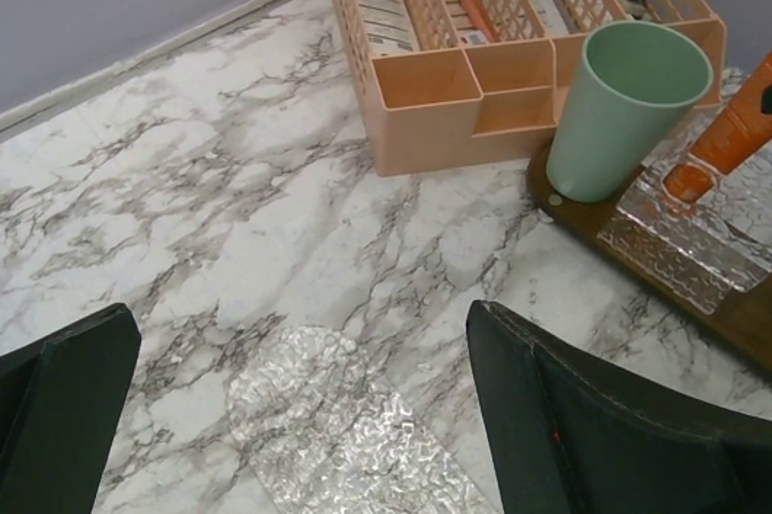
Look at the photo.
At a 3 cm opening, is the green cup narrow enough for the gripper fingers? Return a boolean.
false
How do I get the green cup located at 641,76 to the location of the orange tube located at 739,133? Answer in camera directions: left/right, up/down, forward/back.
right: 3.6 cm, down: 5.4 cm, back: 5.5 cm
